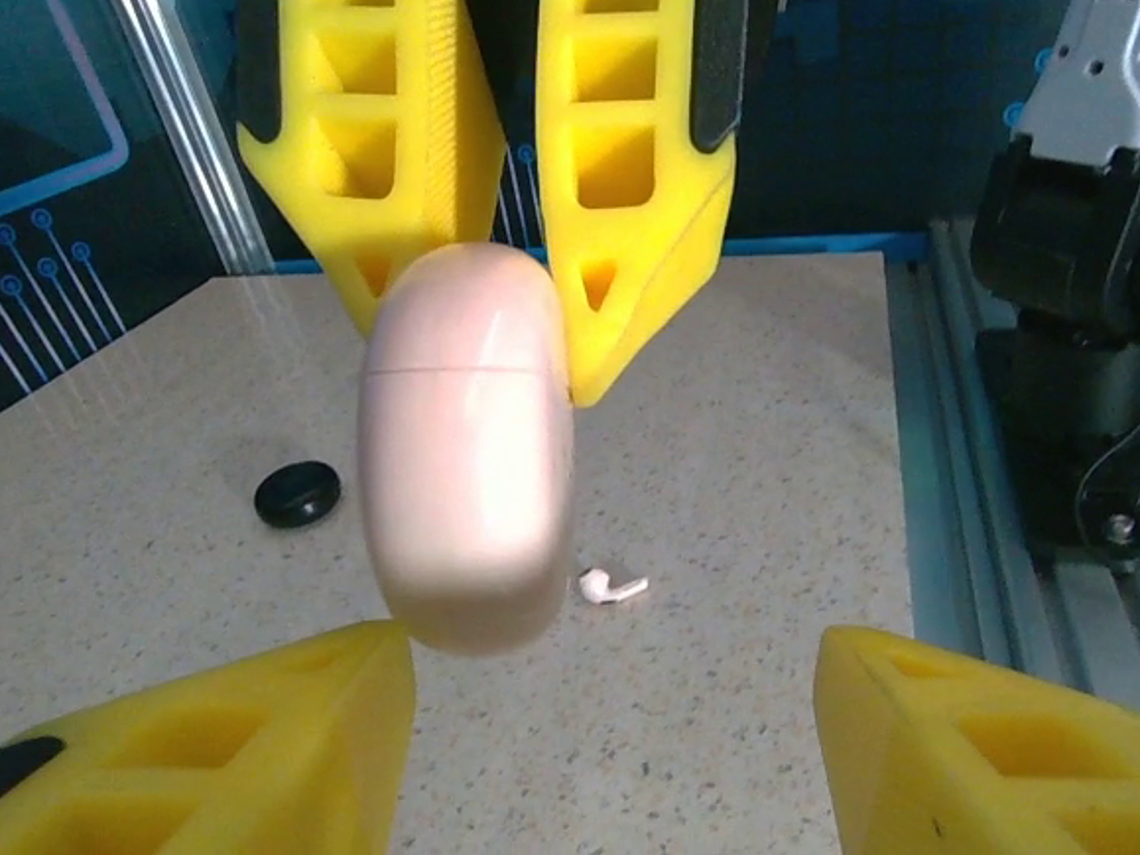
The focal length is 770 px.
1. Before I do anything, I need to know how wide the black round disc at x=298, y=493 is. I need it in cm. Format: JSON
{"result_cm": 4.8}
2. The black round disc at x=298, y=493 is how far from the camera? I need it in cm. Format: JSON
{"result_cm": 43.7}
